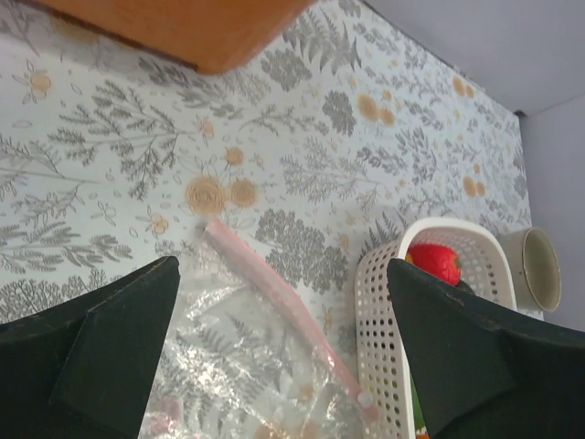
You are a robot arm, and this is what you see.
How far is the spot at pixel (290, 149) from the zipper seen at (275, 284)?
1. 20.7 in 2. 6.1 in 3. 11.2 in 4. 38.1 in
2
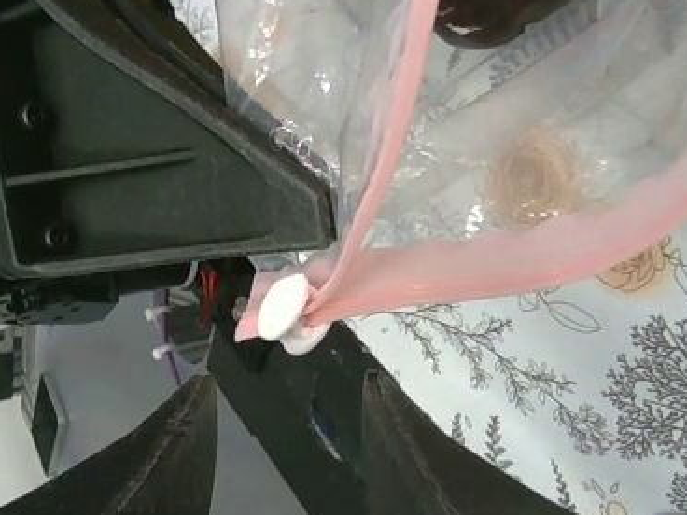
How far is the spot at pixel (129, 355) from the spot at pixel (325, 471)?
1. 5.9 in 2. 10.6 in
2
